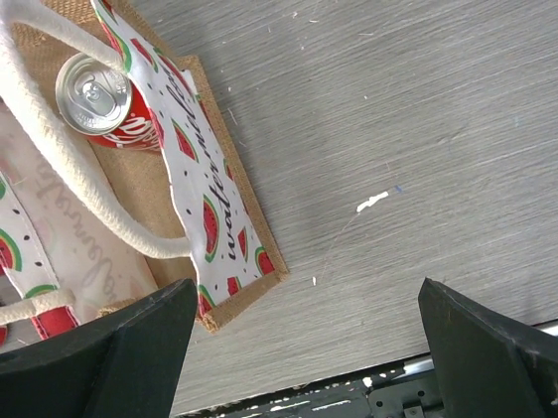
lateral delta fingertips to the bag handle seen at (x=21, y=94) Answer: left by 8.5 cm
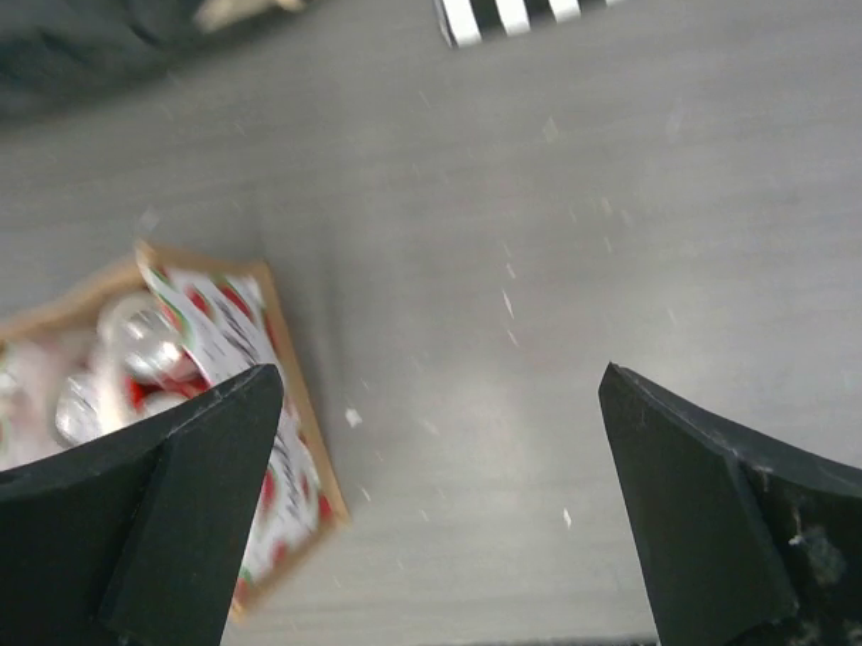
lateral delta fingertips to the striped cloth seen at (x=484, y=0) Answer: right by 3.1 cm
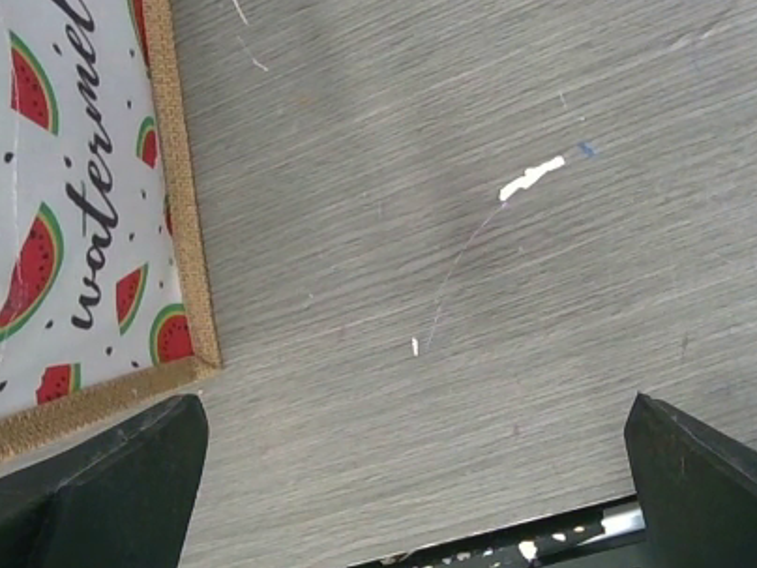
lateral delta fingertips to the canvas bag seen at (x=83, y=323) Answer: left by 12.6 cm
